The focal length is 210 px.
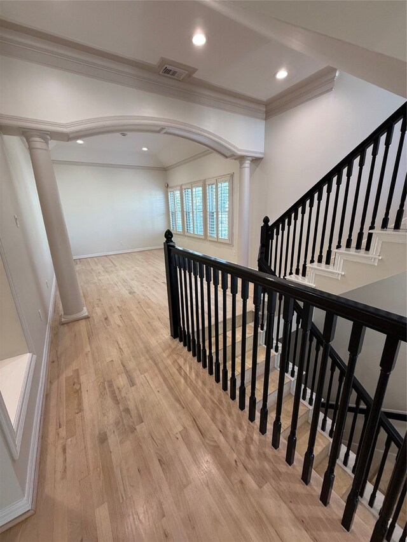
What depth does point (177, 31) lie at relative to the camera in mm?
1993

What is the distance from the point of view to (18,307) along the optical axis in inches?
60.0

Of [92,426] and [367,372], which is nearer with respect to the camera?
[92,426]

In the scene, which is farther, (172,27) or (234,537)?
(172,27)

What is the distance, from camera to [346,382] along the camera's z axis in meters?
0.84

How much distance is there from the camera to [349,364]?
82 centimetres

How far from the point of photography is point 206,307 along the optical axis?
308 cm

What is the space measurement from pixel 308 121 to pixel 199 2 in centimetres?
214

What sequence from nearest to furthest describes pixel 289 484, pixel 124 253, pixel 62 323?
pixel 289 484 → pixel 62 323 → pixel 124 253

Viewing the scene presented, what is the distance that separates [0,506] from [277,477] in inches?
52.8

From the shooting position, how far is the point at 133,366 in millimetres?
1952

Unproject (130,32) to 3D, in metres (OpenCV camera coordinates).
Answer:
(-0.70, -2.31, 2.00)

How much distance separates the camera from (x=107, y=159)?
246 inches

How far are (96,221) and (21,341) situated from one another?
19.1 feet

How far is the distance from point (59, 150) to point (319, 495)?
7742mm

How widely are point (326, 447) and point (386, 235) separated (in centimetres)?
186

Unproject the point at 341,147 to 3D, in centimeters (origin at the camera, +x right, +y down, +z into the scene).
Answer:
(188, -169, 283)

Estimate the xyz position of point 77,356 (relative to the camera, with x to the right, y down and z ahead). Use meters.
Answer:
(-1.30, 0.88, 2.13)

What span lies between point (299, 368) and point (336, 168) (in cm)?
206

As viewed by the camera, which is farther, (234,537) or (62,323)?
(62,323)

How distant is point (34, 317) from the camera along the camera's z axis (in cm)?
193

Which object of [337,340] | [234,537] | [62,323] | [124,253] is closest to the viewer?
[234,537]

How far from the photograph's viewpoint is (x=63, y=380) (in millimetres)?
1819
